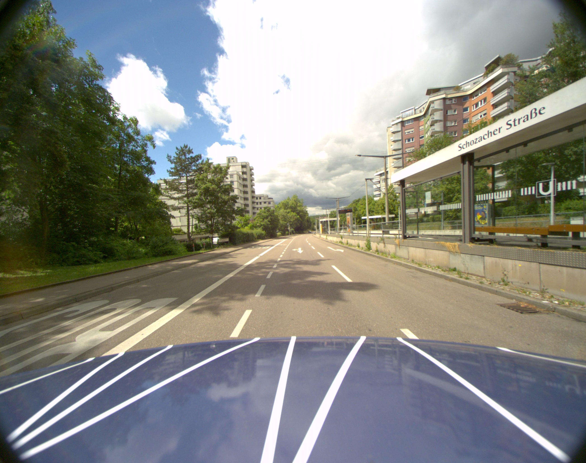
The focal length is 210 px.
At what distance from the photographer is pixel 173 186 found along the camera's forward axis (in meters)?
23.4

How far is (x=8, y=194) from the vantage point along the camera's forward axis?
6.64 metres

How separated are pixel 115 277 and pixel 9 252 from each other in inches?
280

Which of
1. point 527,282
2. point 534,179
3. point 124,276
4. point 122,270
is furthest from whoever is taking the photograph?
point 534,179

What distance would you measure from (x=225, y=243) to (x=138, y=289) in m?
18.8

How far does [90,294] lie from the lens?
5.83 m

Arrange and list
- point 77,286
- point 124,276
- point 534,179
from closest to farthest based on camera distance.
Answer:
point 77,286 < point 124,276 < point 534,179

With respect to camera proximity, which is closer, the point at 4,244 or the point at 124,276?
the point at 124,276

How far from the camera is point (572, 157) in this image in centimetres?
2050

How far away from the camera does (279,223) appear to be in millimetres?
58391

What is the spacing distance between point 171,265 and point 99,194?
6363 millimetres

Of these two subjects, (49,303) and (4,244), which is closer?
(49,303)

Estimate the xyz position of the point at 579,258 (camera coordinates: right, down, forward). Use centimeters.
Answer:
(517, 44, 373)

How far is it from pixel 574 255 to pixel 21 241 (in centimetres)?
2313

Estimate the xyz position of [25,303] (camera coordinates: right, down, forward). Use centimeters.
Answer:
(-672, 175, 515)

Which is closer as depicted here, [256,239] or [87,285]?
[87,285]

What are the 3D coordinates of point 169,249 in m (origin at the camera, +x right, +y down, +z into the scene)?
(-9.71, 1.19, 15.99)

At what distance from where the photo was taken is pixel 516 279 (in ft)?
14.9

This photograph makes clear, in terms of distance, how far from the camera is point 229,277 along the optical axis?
26.1ft

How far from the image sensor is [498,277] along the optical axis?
495cm

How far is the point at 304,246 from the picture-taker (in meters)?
22.4

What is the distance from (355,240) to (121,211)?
60.4 feet

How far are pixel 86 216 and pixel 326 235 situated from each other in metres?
29.7
